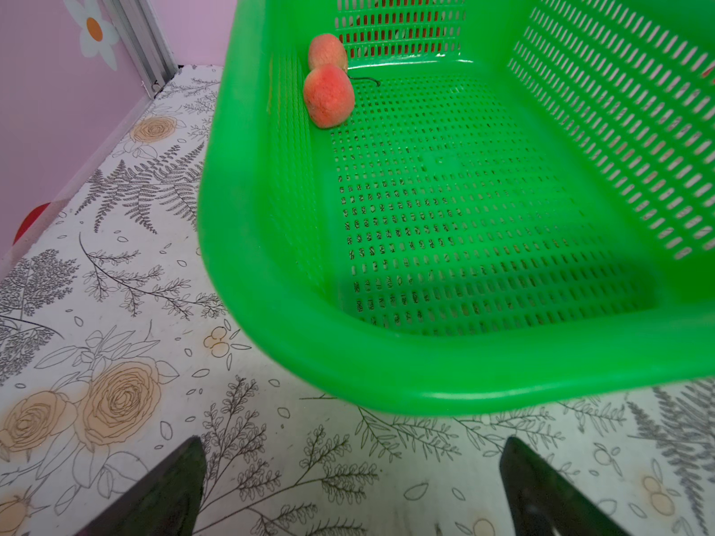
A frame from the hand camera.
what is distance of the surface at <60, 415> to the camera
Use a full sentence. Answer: The distance between the lens and the surface at <60, 415> is 145mm.
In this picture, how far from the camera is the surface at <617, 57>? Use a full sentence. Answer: Judging by eye, the surface at <617, 57> is 212mm from the camera.
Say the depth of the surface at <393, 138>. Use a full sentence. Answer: The depth of the surface at <393, 138> is 264mm.
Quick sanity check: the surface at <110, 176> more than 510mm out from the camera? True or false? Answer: False
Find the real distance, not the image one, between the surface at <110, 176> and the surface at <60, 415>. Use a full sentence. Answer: Taking depth into account, the surface at <110, 176> and the surface at <60, 415> are 184mm apart.
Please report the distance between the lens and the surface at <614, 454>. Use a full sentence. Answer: Measured from the camera, the surface at <614, 454> is 136mm away.
